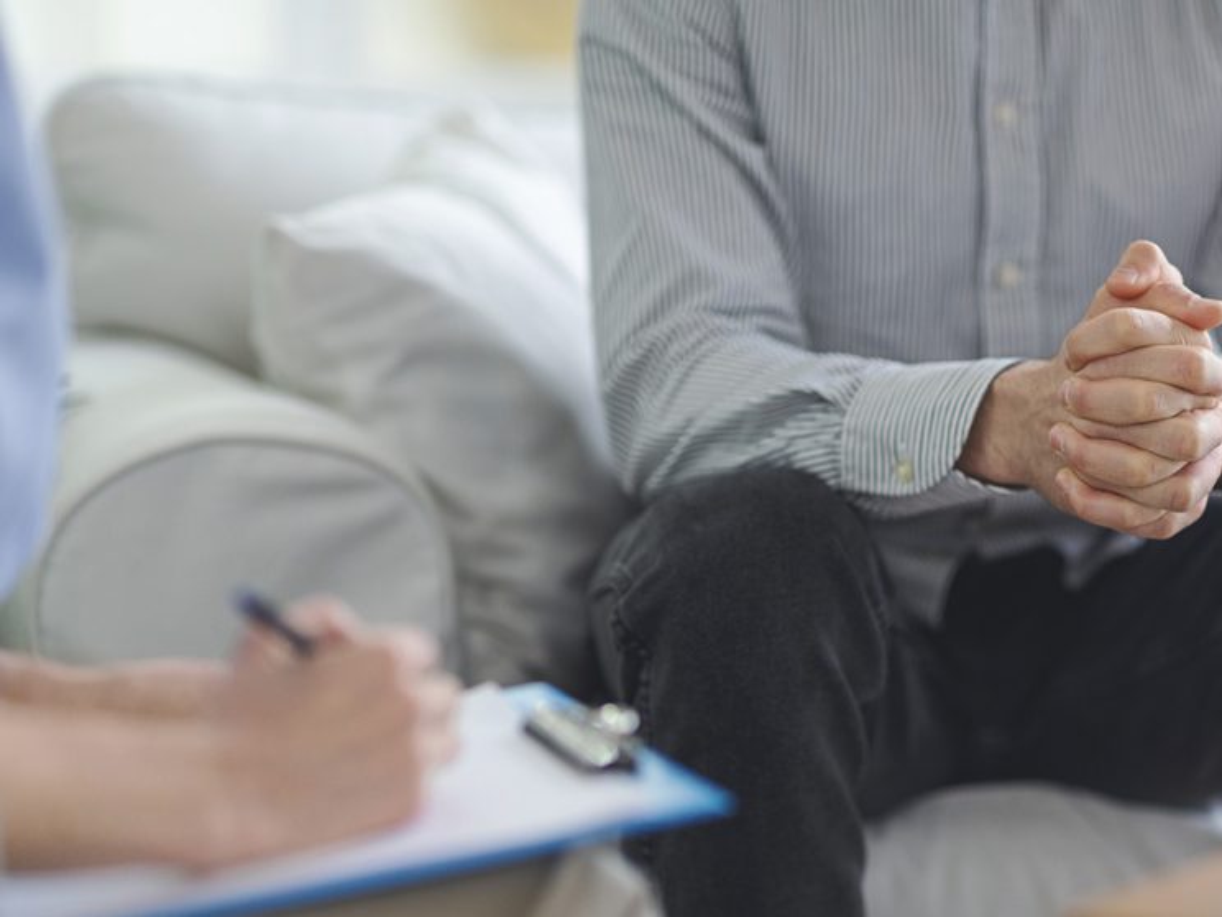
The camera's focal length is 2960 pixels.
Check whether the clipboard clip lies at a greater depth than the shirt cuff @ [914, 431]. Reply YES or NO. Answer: NO
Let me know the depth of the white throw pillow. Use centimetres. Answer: 209
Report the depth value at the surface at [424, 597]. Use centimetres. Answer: 197
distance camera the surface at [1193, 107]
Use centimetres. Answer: 213
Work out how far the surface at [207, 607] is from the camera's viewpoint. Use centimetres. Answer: 188
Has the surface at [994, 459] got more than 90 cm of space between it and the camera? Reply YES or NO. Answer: YES
